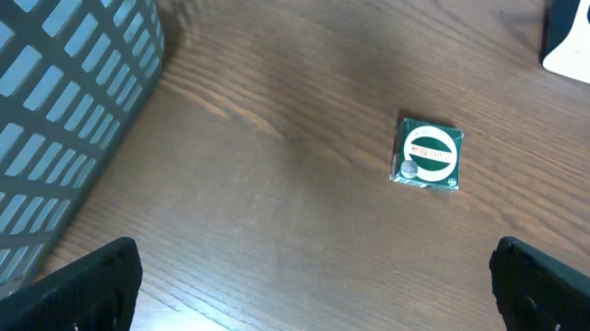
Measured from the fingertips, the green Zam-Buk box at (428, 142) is 296mm away.
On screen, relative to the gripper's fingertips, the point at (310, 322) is lower.
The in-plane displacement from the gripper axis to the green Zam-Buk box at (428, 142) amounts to 117mm to the right and 100mm down.
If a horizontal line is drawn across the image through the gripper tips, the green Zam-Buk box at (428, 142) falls above it.
